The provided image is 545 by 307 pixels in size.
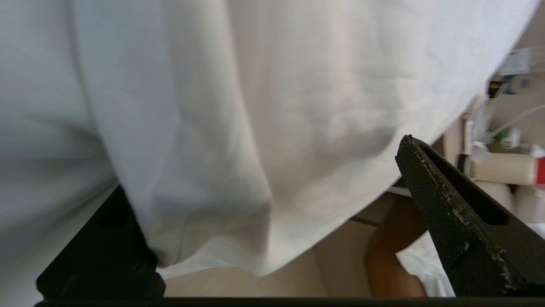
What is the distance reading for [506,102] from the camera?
0.84 meters

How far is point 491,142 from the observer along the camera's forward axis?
0.85 metres

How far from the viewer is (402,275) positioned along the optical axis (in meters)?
0.69

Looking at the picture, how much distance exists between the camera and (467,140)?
0.66 meters

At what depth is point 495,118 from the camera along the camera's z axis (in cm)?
87.6

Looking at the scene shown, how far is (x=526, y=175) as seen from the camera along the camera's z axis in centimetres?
70.3
